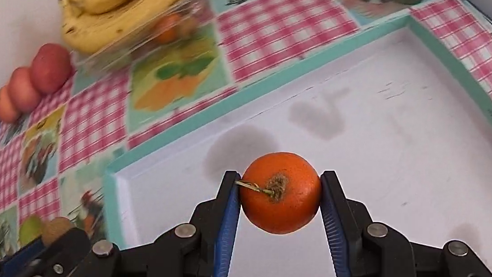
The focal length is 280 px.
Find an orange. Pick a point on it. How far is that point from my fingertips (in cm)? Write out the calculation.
Where the fingertips would meet: pixel (279, 184), depth ≈ 12.9 cm
Orange: pixel (292, 181), depth ≈ 10.4 cm
Forward = object depth - fingertip depth = 10.4 - 12.9 = -2.5 cm
Right of the fingertips ≈ 0.5 cm
Down from the fingertips ≈ -0.8 cm
Distance = √(forward² + right² + down²) = √((-2.5)² + 0.5² + (-0.8)²) = 2.7 cm
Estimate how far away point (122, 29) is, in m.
0.25
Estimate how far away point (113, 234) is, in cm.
16.9
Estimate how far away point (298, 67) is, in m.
0.20
